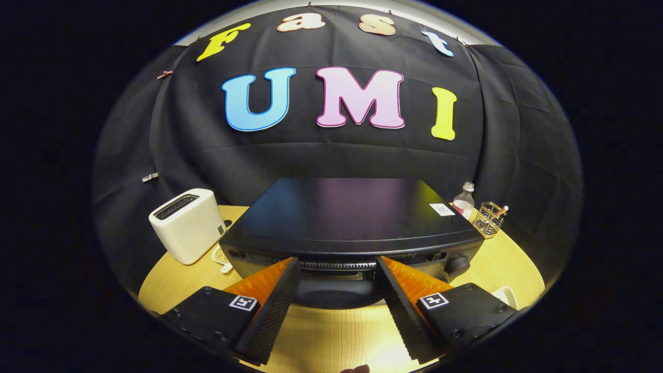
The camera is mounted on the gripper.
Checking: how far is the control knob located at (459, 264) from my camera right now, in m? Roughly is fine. 0.15m, roughly.
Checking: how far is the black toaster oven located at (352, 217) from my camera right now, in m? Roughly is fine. 0.21m, roughly.
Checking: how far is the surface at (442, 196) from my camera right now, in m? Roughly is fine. 0.81m, roughly.
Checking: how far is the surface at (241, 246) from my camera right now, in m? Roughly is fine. 0.15m, roughly.
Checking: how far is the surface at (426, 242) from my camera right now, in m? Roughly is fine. 0.16m, roughly.
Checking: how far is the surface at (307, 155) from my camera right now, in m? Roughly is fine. 0.67m, roughly.
